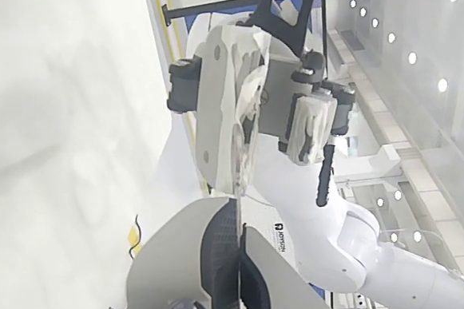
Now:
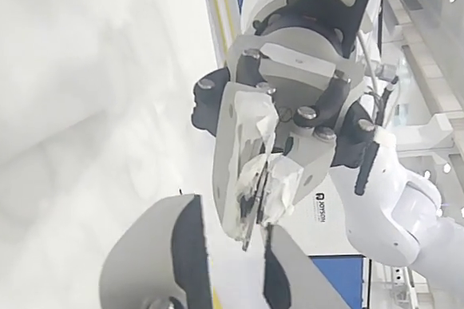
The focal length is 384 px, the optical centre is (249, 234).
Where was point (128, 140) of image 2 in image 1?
[82, 174]
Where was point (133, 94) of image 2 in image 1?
[87, 131]
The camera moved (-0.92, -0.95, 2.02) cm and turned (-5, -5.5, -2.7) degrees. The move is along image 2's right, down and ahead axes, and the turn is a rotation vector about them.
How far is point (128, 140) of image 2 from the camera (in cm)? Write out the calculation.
In image 1: (82, 174)
Lens distortion: small
Corrected for the turn = (82, 174) rotated by (5, 5.5, 2.7) degrees = (125, 135)
Disparity in y = 135 - 140 = -5 px, too small to triangulate
Estimated depth ≈ 31.7 cm
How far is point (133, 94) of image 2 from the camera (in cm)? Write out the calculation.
In image 1: (87, 131)
Lens distortion: small
Corrected for the turn = (87, 131) rotated by (5, 5.5, 2.7) degrees = (131, 92)
Disparity in x = 131 - 133 = -2 px, too small to triangulate
Estimated depth ≈ 32.6 cm
